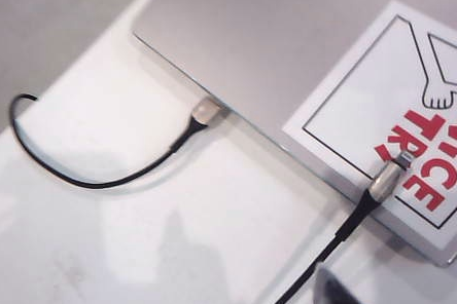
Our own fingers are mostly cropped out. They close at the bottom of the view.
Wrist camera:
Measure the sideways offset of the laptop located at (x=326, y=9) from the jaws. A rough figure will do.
Right by 0.10 m.
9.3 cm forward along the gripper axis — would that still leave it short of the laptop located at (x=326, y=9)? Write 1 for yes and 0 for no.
1
